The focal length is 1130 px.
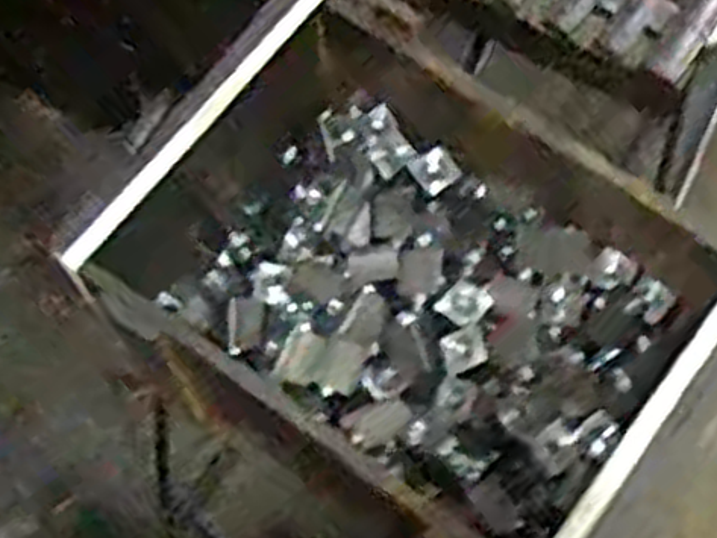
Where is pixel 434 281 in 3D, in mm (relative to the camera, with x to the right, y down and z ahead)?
(48, 8, 703)

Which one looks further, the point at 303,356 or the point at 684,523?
the point at 684,523

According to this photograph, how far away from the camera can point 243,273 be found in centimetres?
73.7

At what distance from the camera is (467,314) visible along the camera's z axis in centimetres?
69.3

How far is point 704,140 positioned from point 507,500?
100.0 cm

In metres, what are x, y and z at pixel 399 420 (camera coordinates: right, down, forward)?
(0.025, 0.091, 0.673)

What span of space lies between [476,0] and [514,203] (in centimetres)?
37.3

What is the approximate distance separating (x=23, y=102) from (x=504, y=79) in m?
0.498

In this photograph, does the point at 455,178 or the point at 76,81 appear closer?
the point at 76,81

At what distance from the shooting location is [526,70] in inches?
40.07

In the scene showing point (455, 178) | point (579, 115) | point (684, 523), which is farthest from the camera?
point (684, 523)

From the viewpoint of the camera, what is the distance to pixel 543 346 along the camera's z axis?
684 mm

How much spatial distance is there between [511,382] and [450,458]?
5.8cm

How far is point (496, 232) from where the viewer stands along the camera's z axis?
713 millimetres

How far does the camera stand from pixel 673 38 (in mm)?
1040

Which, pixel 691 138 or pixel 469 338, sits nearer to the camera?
pixel 469 338

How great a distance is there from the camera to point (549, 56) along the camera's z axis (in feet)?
3.353

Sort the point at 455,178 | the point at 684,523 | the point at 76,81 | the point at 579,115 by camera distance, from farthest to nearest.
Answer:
the point at 684,523, the point at 579,115, the point at 455,178, the point at 76,81

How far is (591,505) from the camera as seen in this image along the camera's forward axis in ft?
1.891

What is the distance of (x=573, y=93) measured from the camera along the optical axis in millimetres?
1016

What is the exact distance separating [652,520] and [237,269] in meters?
0.893

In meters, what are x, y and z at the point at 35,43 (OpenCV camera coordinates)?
(-0.172, -0.121, 0.620)

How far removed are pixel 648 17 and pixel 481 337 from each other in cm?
49.3
